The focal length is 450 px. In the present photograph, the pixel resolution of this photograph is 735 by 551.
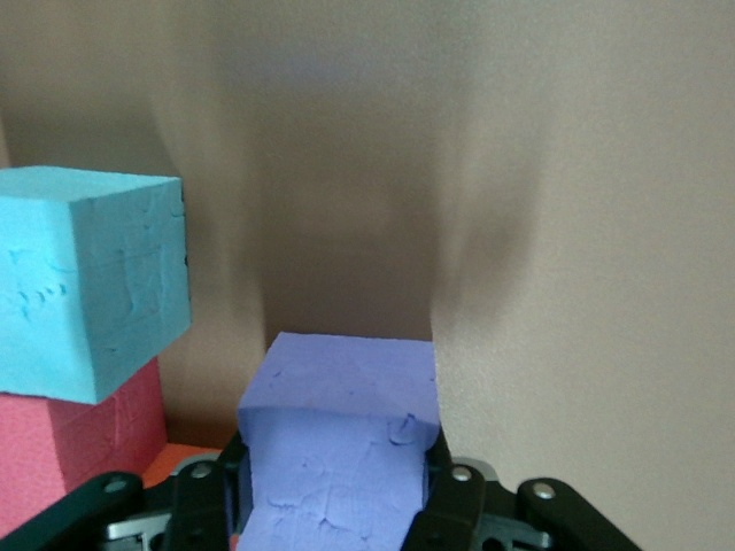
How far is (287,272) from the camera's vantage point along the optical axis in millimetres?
174

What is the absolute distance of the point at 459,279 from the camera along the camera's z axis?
0.554 feet

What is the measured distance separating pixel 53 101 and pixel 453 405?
19.4 cm

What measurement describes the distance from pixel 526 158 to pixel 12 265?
0.159m

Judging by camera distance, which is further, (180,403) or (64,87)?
(180,403)

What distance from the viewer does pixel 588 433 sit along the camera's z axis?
18.4 centimetres

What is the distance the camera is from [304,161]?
0.528ft

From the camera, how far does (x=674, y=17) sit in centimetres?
13.7

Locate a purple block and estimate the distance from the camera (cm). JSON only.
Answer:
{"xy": [341, 441], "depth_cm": 12.8}

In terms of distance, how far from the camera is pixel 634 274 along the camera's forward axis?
162mm

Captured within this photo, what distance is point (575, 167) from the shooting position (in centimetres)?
15.3

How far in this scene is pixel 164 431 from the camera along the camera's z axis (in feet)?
0.663

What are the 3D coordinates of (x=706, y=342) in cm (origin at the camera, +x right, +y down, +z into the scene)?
(12.8, 2.4, 16.8)

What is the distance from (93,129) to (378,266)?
0.118 m

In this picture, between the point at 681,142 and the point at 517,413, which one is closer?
the point at 681,142

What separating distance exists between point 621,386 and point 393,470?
0.105 metres

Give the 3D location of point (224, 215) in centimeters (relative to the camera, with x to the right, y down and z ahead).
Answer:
(-5.6, -2.5, 17.0)
